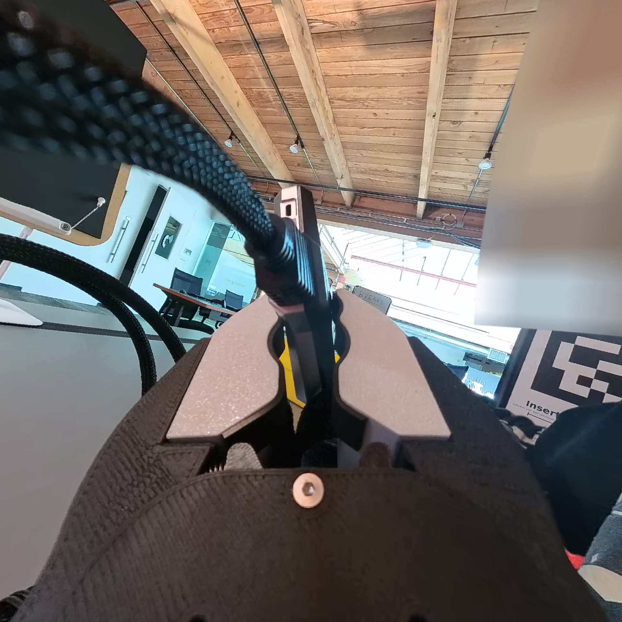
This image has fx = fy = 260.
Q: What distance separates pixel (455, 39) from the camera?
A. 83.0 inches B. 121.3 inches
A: A.
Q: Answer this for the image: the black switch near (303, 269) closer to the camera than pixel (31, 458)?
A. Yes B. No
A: A.
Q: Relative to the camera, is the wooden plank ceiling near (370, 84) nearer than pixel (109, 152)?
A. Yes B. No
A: B.
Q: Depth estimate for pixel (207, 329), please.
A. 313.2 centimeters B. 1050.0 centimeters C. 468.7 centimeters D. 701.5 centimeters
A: A.
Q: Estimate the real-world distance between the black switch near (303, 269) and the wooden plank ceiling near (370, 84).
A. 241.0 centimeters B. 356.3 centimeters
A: B.
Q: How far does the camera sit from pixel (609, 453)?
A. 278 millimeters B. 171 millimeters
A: A.
